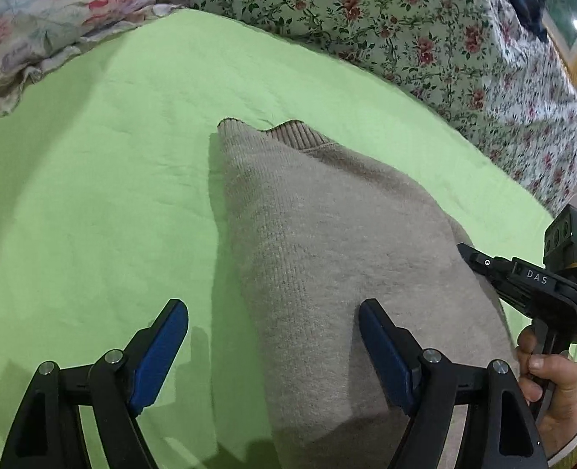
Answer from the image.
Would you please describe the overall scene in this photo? A greyish-beige knitted garment lies on a light green sheet, with floral-patterned fabric along the upper edges. Two black gripper jaws with blue pads reach in from the bottom, and a hand at the right holds a black handheld device.
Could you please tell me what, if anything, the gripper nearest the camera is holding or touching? One of its jaws appears to be touching or resting over a piece of knitted fabric, but it doesn't look firmly gripped.
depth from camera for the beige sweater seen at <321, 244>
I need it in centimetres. 13.3 cm.
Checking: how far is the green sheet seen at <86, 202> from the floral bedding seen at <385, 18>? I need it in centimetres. 43.9 cm.
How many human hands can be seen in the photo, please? One hand.
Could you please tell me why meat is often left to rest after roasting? Resting helps the meat keep more of its juices when it is sliced.
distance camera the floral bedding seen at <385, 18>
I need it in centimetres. 27.8 cm.
